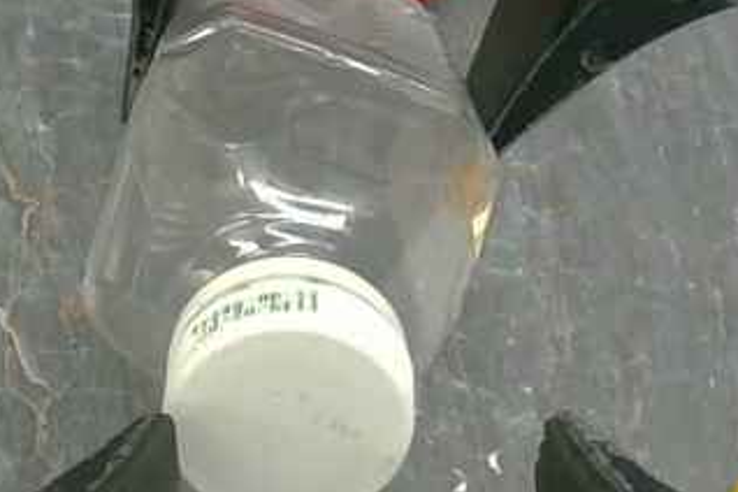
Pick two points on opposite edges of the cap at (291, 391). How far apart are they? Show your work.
Real size ≈ 3.8 cm
Opposite edges: (165, 391), (414, 391)
Size in pixels = 414 - 165 = 249 px
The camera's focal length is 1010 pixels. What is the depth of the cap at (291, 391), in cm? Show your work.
Depth = focal length · real size / size in pixels = 1010 · 3.8 / 249 = 15.4 cm
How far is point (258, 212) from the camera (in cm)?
18.9
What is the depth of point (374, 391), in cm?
15.4
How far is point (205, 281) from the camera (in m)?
0.181
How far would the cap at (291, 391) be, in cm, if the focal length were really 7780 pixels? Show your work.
Depth = focal length · real size / size in pixels = 7780 · 3.8 / 249 = 118.7 cm
